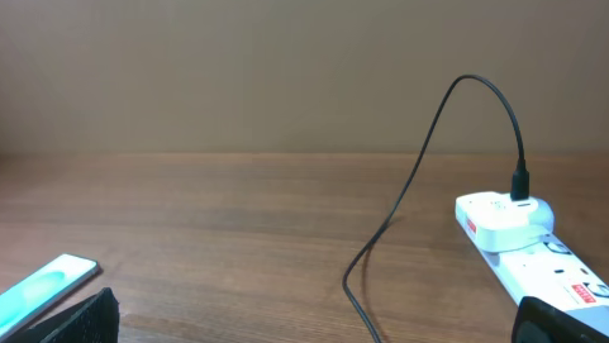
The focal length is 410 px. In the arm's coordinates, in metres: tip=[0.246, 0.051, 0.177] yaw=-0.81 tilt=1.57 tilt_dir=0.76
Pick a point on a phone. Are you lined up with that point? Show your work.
Phone: pixel (32, 296)
Where the gripper would land if lowered straight down: below the image
Error right in the image ≈ -0.314 m
Error up in the image ≈ 0.247 m
Image right, in the arm's axes = (cos(yaw), sin(yaw)) = (cos(-0.81), sin(-0.81)) = (0.689, -0.724)
Image up, in the arm's axes = (-sin(yaw), cos(yaw)) = (0.724, 0.689)
Move = error right × image right + error up × image up = -0.314 × (0.689, -0.724) + 0.247 × (0.724, 0.689) = (-0.038, 0.398) m
New position = tip + move = (0.246, 0.051) + (-0.038, 0.398) = (0.208, 0.449) m
Distance to move = √((-0.038)² + 0.398²) = 0.400 m
Lined up (within 0.02 m)? 0.400 ≥ 0.02, so no
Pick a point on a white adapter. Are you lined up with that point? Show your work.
White adapter: pixel (507, 224)
Where the gripper would land if lowered straight down: below the image
Error right in the image ≈ 0.142 m
Error up in the image ≈ 0.219 m
Image right, in the arm's axes = (cos(yaw), sin(yaw)) = (cos(-0.81), sin(-0.81)) = (0.689, -0.724)
Image up, in the arm's axes = (-sin(yaw), cos(yaw)) = (0.724, 0.689)
Move = error right × image right + error up × image up = 0.142 × (0.689, -0.724) + 0.219 × (0.724, 0.689) = (0.256, 0.048) m
New position = tip + move = (0.246, 0.051) + (0.256, 0.048) = (0.502, 0.099) m
Distance to move = √(0.256² + 0.048²) = 0.260 m
Lined up (within 0.02 m)? 0.260 ≥ 0.02, so no
